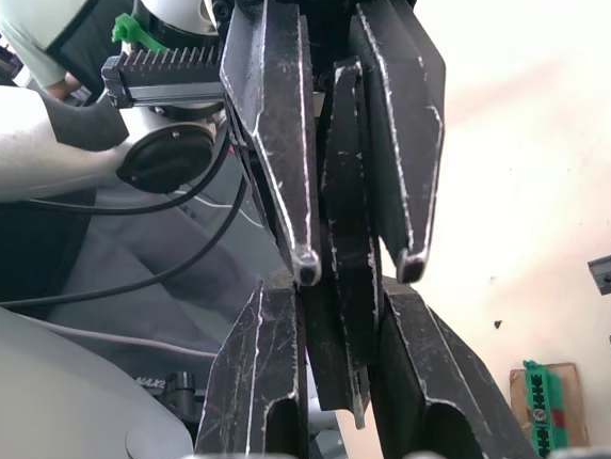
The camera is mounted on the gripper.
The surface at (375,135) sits 7.1 cm from the camera.
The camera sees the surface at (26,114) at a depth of 23.5 cm.
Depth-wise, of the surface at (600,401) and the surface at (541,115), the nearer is the surface at (600,401).
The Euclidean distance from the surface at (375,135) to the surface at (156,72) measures 11.6 cm.
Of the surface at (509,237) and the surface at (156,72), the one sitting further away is the surface at (509,237).
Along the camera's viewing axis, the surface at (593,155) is 22.3 cm out.
